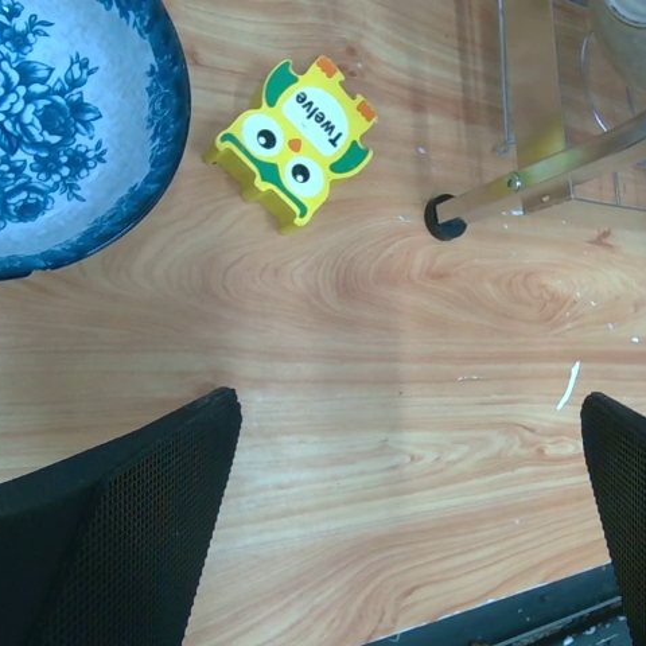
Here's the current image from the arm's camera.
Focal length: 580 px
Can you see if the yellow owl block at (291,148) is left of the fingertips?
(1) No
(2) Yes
2
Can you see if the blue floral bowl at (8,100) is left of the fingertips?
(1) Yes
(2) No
1
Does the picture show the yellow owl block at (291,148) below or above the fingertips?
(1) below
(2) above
2
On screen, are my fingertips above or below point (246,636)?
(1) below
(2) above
2
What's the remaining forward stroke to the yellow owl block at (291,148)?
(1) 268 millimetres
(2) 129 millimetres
2
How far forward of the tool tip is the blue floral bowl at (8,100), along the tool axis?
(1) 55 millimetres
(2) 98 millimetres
2
